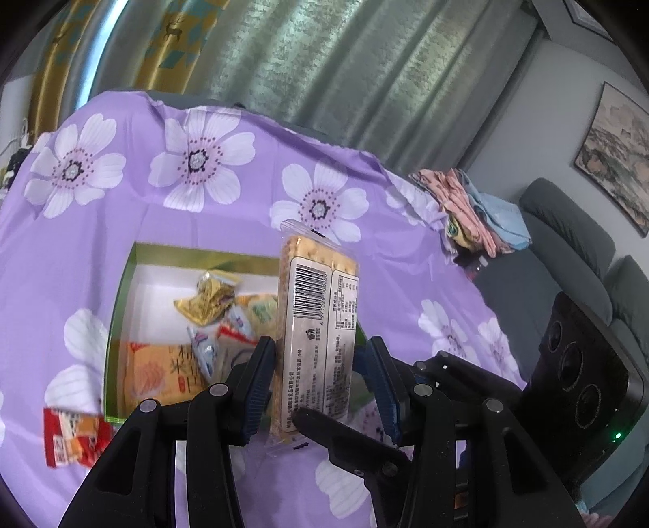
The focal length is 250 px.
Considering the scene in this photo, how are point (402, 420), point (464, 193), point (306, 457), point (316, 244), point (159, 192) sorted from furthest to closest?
point (464, 193) → point (159, 192) → point (306, 457) → point (316, 244) → point (402, 420)

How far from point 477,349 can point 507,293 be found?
0.946ft

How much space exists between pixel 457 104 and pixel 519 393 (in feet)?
4.592

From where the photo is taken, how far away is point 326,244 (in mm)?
133

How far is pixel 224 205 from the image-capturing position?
0.482 m

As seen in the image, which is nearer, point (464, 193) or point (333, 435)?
point (333, 435)

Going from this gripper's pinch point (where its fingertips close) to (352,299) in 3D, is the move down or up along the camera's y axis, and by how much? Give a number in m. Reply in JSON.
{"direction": "up", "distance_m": 0.023}

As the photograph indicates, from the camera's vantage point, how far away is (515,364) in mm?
602

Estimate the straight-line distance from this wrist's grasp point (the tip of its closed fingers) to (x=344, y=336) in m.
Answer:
0.013

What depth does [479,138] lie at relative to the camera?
1.093 metres

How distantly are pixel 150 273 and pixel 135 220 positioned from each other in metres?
0.150

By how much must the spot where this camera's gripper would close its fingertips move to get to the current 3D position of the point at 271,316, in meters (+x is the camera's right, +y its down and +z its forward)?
(-0.059, 0.010, 0.157)

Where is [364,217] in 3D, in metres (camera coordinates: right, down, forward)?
(0.104, -0.150, 0.599)

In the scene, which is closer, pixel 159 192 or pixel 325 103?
pixel 159 192

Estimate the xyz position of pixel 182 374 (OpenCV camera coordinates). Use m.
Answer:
(-0.129, 0.089, 0.193)

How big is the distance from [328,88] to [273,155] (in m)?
0.582

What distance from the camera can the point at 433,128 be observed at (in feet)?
3.331

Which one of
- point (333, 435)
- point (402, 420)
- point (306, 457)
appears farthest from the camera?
point (306, 457)

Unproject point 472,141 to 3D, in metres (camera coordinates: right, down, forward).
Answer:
(0.875, -0.792, 1.108)

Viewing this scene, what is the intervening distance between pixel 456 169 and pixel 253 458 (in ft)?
3.486

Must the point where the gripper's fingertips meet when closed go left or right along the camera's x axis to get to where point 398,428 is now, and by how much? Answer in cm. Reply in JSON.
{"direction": "right", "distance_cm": 2.4}

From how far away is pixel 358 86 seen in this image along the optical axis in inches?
30.73

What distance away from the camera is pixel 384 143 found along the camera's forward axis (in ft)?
3.312

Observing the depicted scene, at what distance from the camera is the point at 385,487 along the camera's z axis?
0.228ft

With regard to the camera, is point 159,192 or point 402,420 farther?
point 159,192

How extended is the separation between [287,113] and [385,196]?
0.515 meters

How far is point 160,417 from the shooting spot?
6.1 cm
